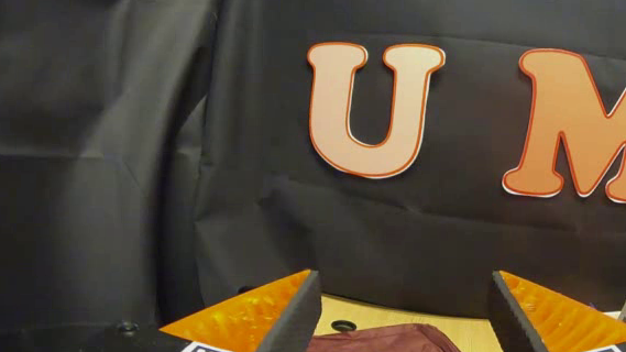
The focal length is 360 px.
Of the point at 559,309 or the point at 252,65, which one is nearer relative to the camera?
the point at 559,309

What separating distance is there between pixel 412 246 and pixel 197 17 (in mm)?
747

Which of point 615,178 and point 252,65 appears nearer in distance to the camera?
point 615,178

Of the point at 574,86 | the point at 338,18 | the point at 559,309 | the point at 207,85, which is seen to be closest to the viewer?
the point at 559,309

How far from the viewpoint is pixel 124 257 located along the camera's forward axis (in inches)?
25.91

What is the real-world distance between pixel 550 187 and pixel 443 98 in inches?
11.36

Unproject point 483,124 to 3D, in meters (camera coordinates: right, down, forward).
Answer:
(0.310, -0.101, 0.582)

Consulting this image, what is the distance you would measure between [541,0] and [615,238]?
0.599m

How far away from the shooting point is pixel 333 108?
2.298 feet

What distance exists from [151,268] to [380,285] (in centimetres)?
51.8

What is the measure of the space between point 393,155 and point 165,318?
69.0cm

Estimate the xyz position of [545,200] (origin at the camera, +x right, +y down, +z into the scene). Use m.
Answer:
(0.447, 0.075, 0.586)

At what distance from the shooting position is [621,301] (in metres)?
0.580

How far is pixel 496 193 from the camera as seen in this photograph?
61.9 cm

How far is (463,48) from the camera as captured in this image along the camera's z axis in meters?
0.556

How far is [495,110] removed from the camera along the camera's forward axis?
56.4 centimetres

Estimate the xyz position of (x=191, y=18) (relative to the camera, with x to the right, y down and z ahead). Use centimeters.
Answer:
(-29.7, -38.0, 69.6)

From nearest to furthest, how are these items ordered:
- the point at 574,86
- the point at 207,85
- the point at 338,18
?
1. the point at 574,86
2. the point at 338,18
3. the point at 207,85

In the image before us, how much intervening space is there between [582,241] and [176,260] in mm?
904

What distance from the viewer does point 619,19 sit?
0.400m

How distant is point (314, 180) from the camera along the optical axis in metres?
0.769

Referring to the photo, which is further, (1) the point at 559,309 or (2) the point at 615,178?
(2) the point at 615,178

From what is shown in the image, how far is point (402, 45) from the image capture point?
1.994ft
